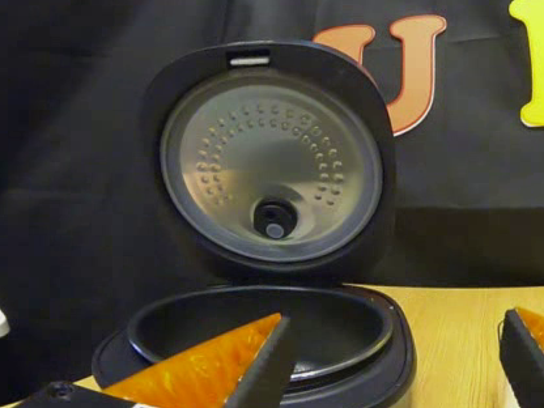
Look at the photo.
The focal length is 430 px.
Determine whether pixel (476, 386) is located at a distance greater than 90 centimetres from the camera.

No

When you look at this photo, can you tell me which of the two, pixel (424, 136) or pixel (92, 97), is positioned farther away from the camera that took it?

Pixel (92, 97)

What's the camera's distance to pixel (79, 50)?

81.9 centimetres

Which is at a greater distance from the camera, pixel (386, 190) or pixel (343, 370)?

Pixel (386, 190)

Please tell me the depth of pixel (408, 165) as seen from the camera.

74.7 centimetres

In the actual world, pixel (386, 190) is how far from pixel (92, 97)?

77.4 centimetres

